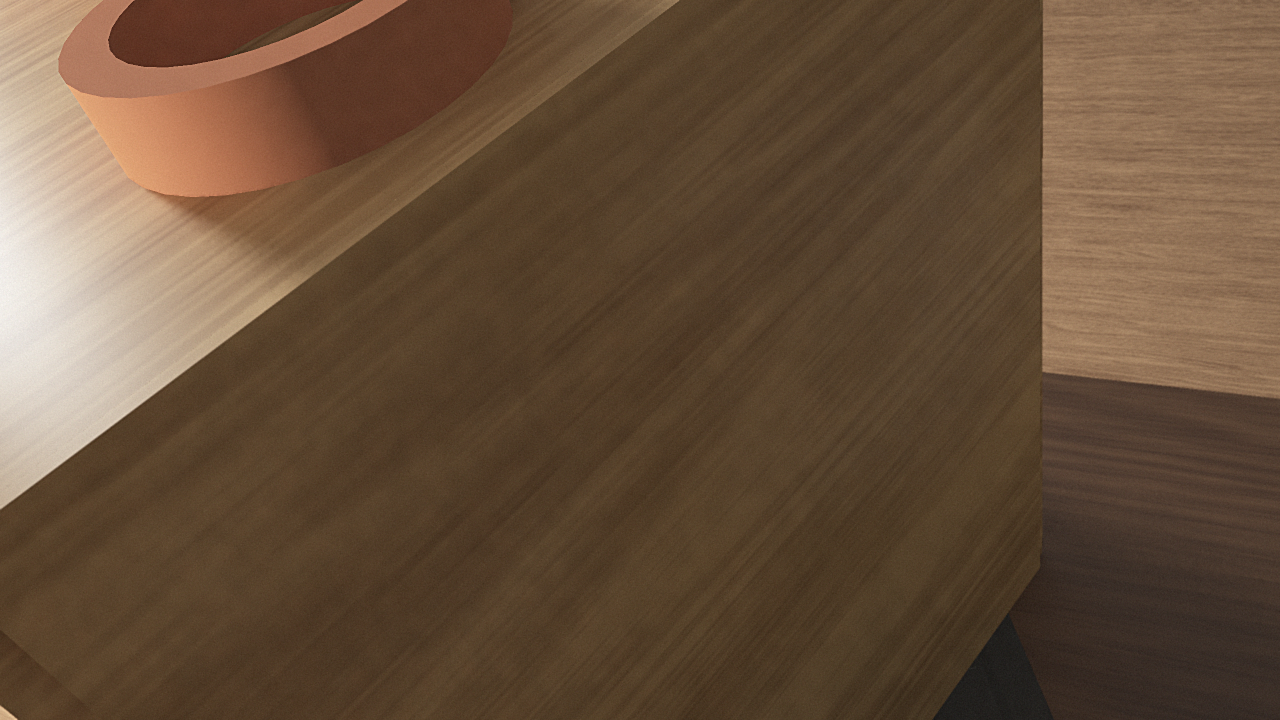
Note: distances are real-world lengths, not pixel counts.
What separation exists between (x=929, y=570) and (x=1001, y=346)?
0.100 metres

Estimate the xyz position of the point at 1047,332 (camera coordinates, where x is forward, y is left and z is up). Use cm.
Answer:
(181.2, -67.0, 4.5)

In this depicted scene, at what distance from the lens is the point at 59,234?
23.6cm

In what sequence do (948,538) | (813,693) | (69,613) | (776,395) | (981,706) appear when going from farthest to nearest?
(981,706) > (948,538) > (813,693) > (776,395) > (69,613)

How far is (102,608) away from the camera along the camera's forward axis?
0.191m

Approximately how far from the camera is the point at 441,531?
24.6cm

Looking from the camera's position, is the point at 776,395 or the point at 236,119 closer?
the point at 236,119

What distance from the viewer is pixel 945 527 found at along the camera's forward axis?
46.5 centimetres

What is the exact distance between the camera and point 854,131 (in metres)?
0.314

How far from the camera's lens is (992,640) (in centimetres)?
55.8

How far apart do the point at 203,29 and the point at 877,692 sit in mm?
364

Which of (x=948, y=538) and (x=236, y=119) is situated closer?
(x=236, y=119)

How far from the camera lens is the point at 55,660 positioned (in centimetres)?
18.8

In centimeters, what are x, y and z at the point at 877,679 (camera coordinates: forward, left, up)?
(46.6, -10.0, -13.5)

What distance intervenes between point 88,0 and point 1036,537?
18.75 inches

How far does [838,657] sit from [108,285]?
30.9 cm

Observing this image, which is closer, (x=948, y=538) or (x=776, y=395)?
(x=776, y=395)

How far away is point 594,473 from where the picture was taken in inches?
10.98

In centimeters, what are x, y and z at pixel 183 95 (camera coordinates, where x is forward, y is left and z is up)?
(21.4, 8.9, 5.1)

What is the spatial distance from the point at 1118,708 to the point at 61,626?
477 mm

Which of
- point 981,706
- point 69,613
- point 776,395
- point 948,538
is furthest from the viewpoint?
point 981,706

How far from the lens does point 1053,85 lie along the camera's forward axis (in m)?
2.315

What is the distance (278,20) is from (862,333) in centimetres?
19.7
